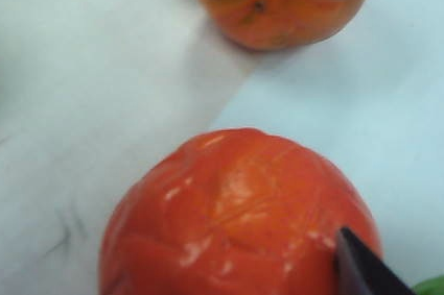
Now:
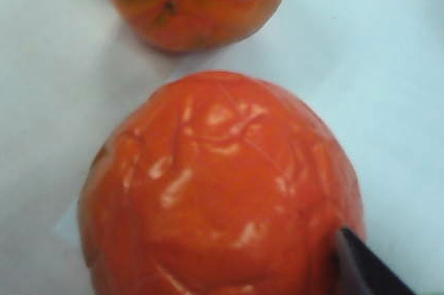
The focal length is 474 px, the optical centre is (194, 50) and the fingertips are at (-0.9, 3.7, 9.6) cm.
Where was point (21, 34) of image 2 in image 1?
[117, 30]
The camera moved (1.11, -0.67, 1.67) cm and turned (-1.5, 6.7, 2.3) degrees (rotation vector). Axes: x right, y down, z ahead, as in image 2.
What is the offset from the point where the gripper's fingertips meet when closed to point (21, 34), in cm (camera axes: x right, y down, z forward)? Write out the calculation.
In image 1: (117, 30)
Lens distortion: small
With the camera's turn undone = (117, 30) rotated by (1.5, -6.7, -2.3) degrees = (58, 21)
Disparity in x = 58 − 21 = 37 px
Pixels from centre = 58 − 194 = -136 px
Depth = (focal length × move right − pixels from centre × move ahead) / disparity = (474 × 1.11 − (-136) × 1.67) / 37 = (526.14 − (-227.12)) / 37 = 753.26 / 37 = 20.4 cm
Right of the camera = (x − centre x) × depth / focal length = (21 − 194) × 20.4 / 474 = -7.4 cm
Down from the camera = (y − centre y) × depth / focal length = (34 − 50) × 20.4 / 474 = -0.7 cm
Offset = (right, down, depth) − fingertips = (-7.4, -0.7, 20.4) − (-0.9, 3.7, 9.6) = (-6.5, -4.4, 10.8) cm
If I closed now, would that point be between the fingertips? no
